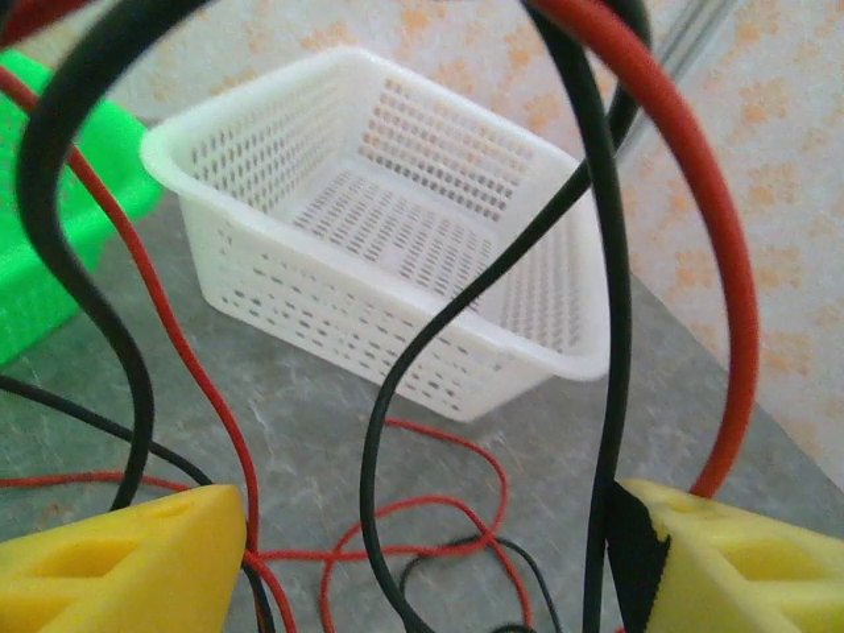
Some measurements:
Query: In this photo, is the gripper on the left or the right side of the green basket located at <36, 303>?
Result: Right
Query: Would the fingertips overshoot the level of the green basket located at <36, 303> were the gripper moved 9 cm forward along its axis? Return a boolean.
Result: False
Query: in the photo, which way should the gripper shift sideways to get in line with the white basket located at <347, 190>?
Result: Left
